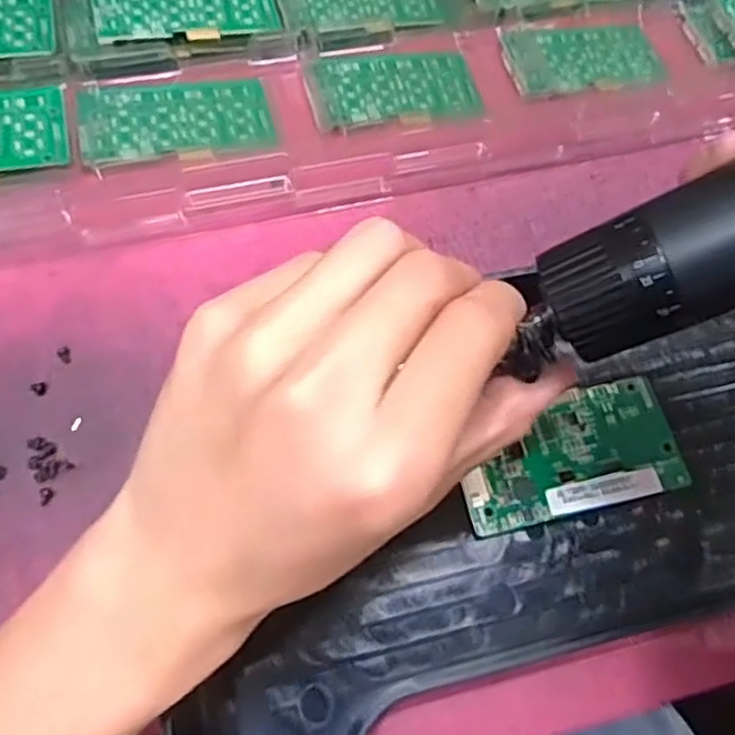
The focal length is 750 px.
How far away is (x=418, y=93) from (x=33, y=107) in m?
0.20

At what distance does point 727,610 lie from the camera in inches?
12.37

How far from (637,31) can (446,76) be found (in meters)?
0.13

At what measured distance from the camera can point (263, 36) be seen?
14.64 inches

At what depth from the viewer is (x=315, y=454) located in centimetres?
16.7

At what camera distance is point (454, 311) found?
184 millimetres

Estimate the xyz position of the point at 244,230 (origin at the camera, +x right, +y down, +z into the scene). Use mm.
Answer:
(-59, -67, 348)

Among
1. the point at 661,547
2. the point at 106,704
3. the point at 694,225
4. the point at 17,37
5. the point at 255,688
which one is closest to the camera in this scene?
the point at 694,225

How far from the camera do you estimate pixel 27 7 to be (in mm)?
362

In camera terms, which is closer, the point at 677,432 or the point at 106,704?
the point at 106,704

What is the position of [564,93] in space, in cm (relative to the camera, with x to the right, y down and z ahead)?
(10.8, -15.1, 38.9)

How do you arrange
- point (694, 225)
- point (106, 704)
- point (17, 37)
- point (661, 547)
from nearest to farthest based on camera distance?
point (694, 225) → point (106, 704) → point (661, 547) → point (17, 37)

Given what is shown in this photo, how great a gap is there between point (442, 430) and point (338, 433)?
2.5 cm

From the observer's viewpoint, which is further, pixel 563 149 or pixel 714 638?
pixel 563 149

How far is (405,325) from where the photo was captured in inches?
7.07

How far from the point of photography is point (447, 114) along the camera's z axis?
38.4 cm

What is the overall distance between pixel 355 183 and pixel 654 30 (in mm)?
220

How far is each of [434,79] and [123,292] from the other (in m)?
0.20

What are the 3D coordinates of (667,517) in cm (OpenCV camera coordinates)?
(12.2, 5.8, 32.1)

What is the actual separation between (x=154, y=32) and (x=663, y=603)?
35.0 cm

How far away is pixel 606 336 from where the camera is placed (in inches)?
7.79

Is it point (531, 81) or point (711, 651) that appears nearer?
point (711, 651)

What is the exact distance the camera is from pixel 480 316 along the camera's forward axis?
184mm
